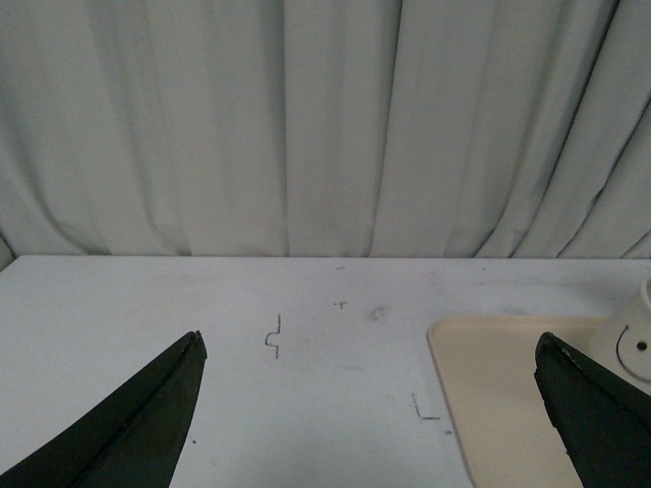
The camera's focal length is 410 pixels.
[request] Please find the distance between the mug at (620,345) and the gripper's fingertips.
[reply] Roughly 386 millimeters.
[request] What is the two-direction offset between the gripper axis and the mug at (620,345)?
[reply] Right by 267 millimeters / down by 194 millimeters.
